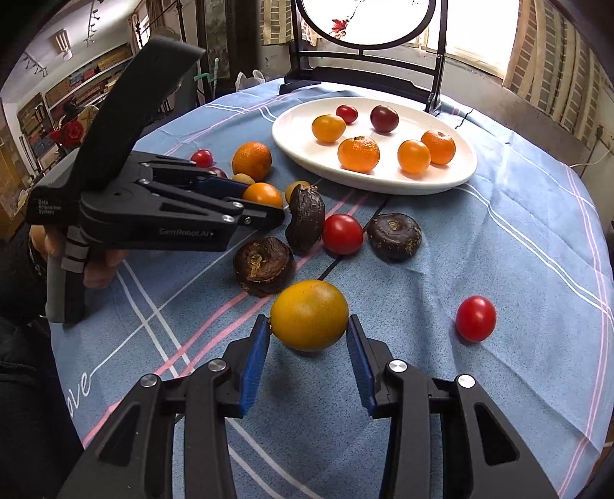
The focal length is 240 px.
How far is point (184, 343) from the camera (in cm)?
13.5
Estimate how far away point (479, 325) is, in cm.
11.5
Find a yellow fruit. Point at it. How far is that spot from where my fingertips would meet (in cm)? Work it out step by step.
Where the fingertips would meet: at (310, 326), depth ≈ 12.9 cm
Yellow fruit: at (309, 315), depth ≈ 10.6 cm
Forward = object depth - fingertip depth = 10.6 - 12.9 = -2.3 cm
Right of the fingertips ≈ -0.1 cm
Down from the fingertips ≈ -1.2 cm
Distance = sqrt(forward^2 + right^2 + down^2) = sqrt((-2.3)^2 + (-0.1)^2 + (-1.2)^2) = 2.6 cm
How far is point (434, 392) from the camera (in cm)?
6.4
